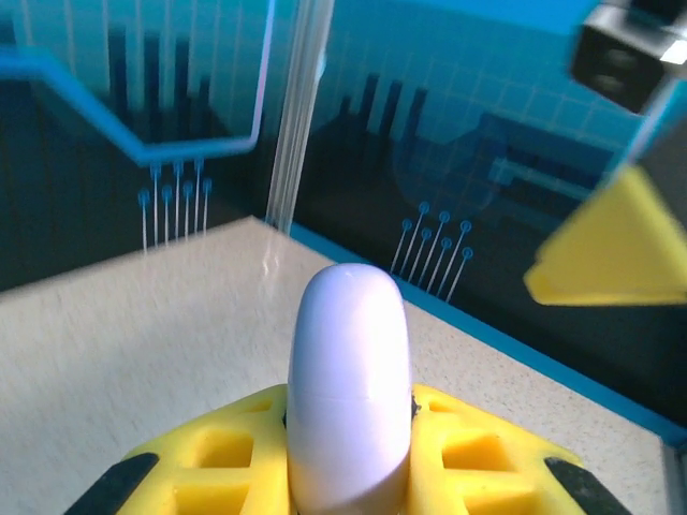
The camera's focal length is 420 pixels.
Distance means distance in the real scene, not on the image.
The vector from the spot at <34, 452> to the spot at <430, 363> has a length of 42.1 cm.
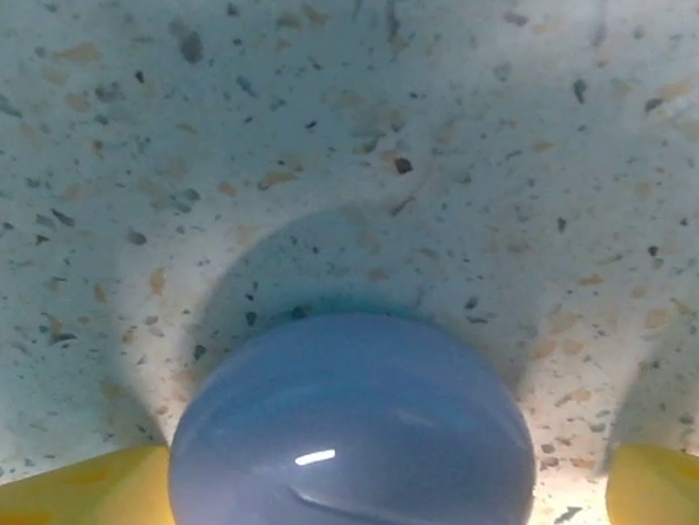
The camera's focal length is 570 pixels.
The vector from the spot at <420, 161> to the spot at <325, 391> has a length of 3.0 cm.
